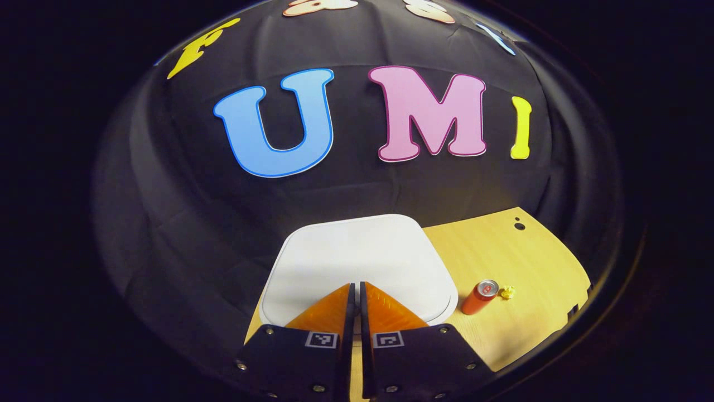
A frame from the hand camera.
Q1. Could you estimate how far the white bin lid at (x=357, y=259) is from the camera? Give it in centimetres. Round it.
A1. about 19 cm

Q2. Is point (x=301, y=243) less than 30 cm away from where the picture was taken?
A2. yes

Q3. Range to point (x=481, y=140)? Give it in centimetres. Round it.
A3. about 42 cm

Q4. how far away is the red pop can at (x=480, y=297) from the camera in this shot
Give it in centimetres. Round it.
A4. about 26 cm

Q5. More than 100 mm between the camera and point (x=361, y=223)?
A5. yes

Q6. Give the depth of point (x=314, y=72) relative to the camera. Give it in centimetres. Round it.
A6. about 31 cm

